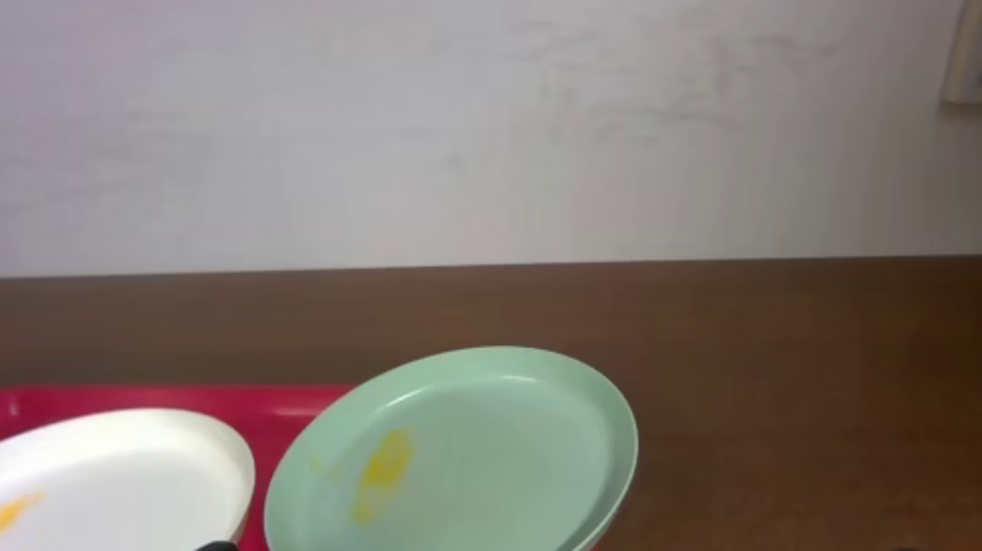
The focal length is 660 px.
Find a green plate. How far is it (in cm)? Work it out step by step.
Pixel: (450, 482)
Endpoints: (269, 547), (635, 425)
Size in the image = sqrt((635 - 269)**2 + (547 - 425)**2) = 386 px
Real size ~ 18.5 cm
Depth = focal length * real size / size in the image = 660 * 18.5 / 386 = 31.6 cm
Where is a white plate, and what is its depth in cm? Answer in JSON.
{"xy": [70, 509], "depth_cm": 34.6}
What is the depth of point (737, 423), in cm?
40.6
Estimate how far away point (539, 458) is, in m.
0.355
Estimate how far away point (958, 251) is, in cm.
63.8
